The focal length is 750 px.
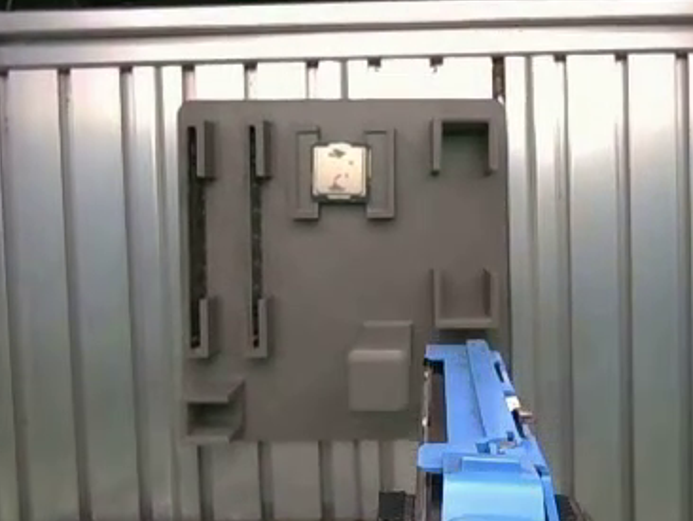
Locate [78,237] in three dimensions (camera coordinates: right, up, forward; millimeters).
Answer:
(-172, 15, 508)

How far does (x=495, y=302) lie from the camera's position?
44.5 cm

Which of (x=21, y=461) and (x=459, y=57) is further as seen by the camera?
(x=21, y=461)

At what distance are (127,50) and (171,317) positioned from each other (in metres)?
0.174

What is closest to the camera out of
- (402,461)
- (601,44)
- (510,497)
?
(510,497)

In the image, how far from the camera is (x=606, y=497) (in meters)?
0.483

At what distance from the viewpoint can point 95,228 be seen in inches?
19.92

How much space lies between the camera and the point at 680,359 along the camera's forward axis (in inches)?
18.61

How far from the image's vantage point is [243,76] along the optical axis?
1.606 feet

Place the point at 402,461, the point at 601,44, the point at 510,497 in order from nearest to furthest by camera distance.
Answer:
1. the point at 510,497
2. the point at 601,44
3. the point at 402,461

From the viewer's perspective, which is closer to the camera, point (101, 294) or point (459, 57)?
point (459, 57)

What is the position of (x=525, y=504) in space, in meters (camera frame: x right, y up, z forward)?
(0.030, -0.040, 0.122)

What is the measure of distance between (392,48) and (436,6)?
0.039 metres

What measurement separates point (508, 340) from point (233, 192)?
0.200m

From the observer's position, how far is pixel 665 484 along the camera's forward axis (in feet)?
1.572

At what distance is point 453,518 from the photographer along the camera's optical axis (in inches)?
4.75

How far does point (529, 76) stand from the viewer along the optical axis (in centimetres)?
47.1

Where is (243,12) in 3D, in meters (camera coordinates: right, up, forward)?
(-0.065, 0.159, 0.485)

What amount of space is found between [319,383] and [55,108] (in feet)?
0.802

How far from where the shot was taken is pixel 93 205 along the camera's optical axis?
19.88 inches

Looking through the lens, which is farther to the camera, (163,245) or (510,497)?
(163,245)

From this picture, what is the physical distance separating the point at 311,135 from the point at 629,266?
22.2 centimetres

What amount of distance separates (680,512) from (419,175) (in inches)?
11.19
